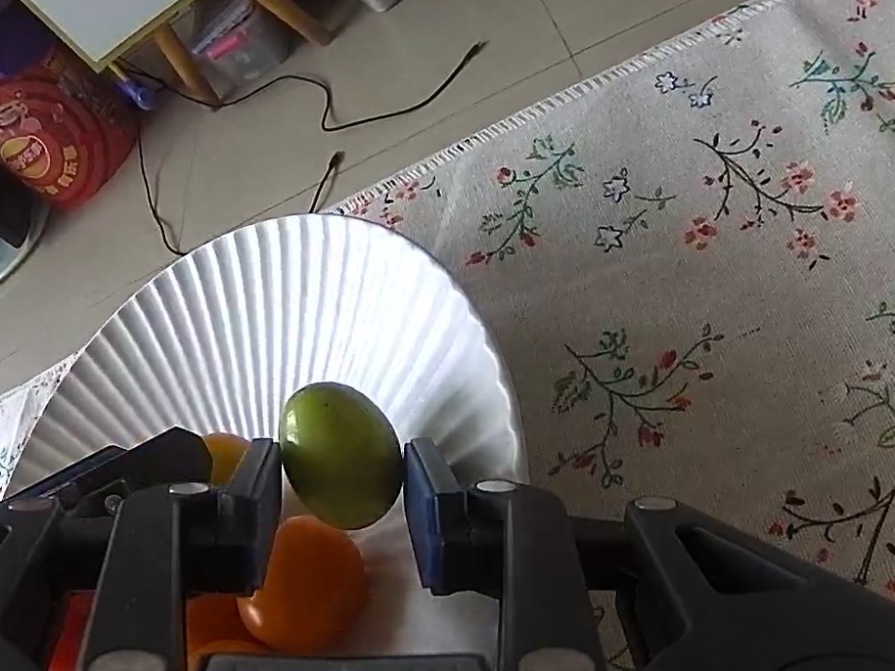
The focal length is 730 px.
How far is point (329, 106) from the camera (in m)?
0.974
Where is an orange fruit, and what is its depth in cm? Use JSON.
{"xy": [310, 596], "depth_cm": 15.7}
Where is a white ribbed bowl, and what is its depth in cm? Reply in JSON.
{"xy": [273, 308], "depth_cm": 22.8}
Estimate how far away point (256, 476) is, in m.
0.116
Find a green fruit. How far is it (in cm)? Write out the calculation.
Position in the image: (343, 468)
Endpoints: (292, 485), (388, 421)
Size in pixels = sqrt((388 - 292)^2 + (485 - 421)^2) = 115 px
Real size ≈ 2.2 cm
Distance from the camera = focal length * real size / size in pixels = 730 * 2.2 / 115 = 14.0 cm
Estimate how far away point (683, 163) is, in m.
0.206
